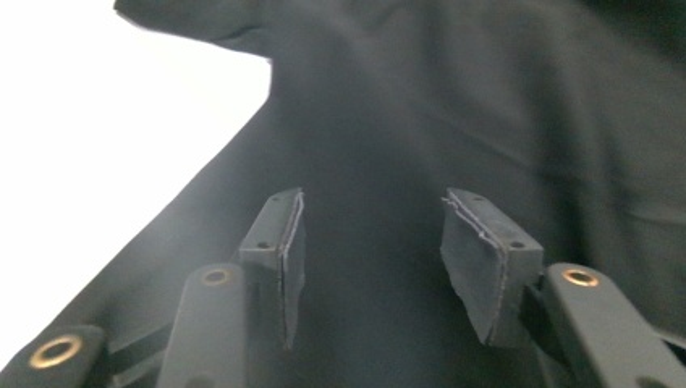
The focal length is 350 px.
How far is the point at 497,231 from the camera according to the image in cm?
7.7

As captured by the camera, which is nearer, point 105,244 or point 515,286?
point 515,286

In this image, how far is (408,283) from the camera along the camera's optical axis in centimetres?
13.8

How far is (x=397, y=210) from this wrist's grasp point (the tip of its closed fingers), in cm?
4.2

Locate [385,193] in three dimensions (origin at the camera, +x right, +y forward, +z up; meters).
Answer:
(0.020, 0.155, 0.001)

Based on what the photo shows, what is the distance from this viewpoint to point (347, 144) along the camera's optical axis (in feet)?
0.537

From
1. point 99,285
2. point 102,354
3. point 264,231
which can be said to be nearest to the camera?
point 102,354

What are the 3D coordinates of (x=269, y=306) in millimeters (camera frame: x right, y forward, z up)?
(-14, 70, -22)

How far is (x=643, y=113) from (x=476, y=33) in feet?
0.293

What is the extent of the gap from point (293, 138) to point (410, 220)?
0.218ft

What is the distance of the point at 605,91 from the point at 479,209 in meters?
0.141

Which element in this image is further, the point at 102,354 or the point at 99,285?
the point at 99,285

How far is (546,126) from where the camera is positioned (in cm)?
16.6

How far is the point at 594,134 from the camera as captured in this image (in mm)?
163

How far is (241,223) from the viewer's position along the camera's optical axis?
0.148m

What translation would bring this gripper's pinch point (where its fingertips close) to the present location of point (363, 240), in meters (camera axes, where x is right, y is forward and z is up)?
(0.000, 0.035, -0.011)

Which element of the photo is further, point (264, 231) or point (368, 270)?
point (368, 270)

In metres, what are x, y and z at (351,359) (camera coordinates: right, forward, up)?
(0.004, 0.141, -0.066)

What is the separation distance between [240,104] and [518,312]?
15.3 cm

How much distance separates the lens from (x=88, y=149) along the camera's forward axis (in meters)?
0.169

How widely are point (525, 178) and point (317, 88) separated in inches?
4.20

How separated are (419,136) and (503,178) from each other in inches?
1.69

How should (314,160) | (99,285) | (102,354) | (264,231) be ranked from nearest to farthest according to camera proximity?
(102,354) → (264,231) → (99,285) → (314,160)

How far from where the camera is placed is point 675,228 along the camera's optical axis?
0.147 meters

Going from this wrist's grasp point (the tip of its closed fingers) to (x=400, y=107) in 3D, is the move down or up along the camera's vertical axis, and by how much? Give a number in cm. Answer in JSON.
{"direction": "up", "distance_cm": 5.0}

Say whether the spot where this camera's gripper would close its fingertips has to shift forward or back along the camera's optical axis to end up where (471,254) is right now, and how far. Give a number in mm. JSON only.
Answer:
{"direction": "back", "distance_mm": 28}

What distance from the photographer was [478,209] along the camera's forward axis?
0.089 metres
